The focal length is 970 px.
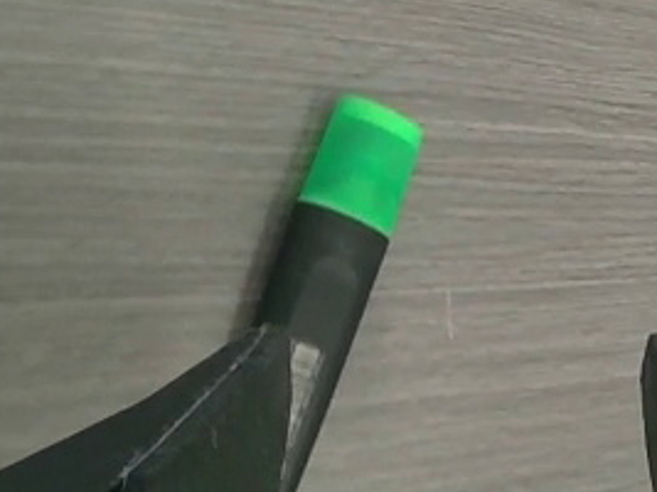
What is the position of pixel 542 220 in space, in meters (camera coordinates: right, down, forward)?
(0.068, -0.008, 0.300)

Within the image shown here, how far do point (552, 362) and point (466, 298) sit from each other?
3.7 cm

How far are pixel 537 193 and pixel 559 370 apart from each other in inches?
2.22

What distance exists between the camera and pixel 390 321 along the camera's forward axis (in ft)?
0.898

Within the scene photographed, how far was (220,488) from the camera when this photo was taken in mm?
113

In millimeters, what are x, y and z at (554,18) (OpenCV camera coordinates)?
(75, -76, 312)

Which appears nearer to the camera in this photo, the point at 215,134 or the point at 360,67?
the point at 215,134

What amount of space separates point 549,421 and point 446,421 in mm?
38

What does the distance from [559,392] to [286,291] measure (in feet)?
0.329

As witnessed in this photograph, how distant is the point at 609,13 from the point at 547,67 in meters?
0.036

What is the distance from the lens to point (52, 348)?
23.7 centimetres

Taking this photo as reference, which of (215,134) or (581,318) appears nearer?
(215,134)

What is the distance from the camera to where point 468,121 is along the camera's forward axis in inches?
11.52

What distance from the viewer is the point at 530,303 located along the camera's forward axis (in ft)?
0.966

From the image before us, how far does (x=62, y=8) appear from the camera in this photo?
24.7 centimetres

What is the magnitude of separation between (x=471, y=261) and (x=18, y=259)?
0.125m

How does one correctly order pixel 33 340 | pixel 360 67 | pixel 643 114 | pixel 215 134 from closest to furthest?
1. pixel 33 340
2. pixel 215 134
3. pixel 360 67
4. pixel 643 114

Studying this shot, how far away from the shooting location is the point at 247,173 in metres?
0.261

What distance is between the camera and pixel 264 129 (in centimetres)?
26.5

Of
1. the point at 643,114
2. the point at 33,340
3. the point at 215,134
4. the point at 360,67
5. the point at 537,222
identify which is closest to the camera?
the point at 33,340

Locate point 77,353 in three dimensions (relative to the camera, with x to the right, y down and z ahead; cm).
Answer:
(-5.8, 2.5, 23.9)

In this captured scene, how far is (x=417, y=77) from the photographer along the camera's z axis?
287 mm

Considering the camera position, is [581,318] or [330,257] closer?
[330,257]
